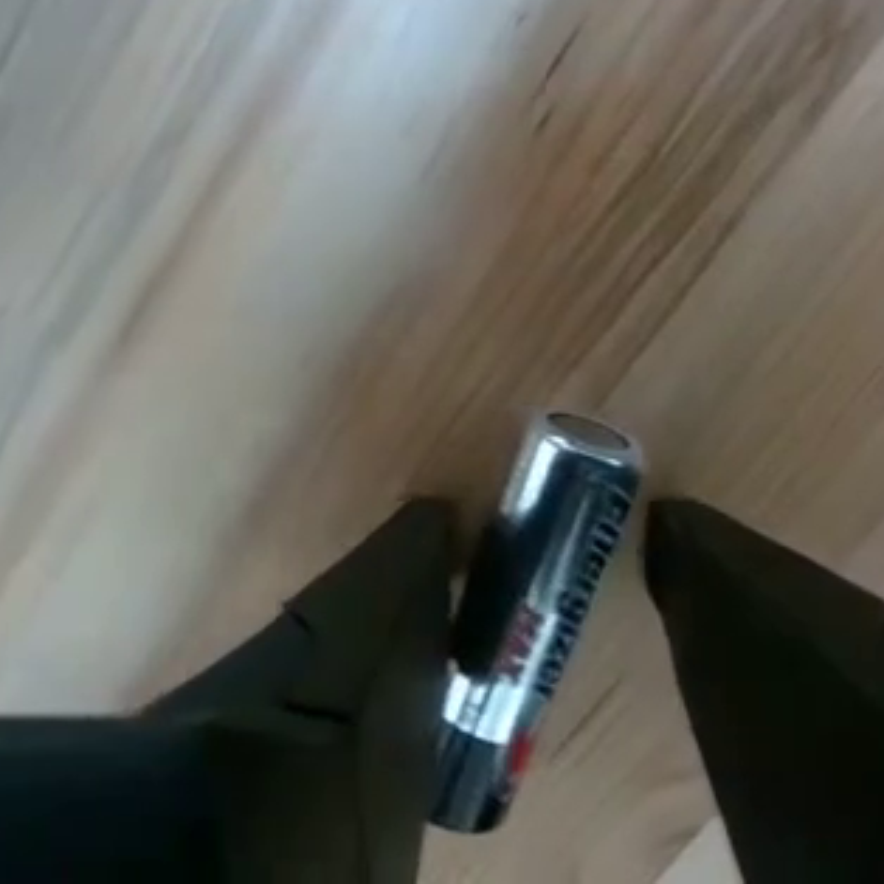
Question: Along whichever side is longest, how long is the black-and-copper battery? Answer in a sentence.
Answer: The true length of the black-and-copper battery, not its pixel size, is 4.7 centimeters.

Question: How much jaw opening does the black-and-copper battery require? Answer in a sentence.
Answer: The black-and-copper battery has a width of 1.2 centimeters.

